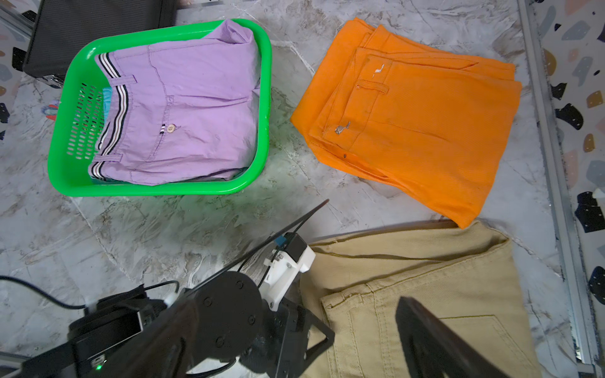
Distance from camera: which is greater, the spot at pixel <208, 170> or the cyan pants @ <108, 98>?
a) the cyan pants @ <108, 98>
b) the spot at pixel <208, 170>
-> a
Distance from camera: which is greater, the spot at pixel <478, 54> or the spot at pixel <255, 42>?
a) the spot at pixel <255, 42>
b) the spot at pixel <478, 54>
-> b
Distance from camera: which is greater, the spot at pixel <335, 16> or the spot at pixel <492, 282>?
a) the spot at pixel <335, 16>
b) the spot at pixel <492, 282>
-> a
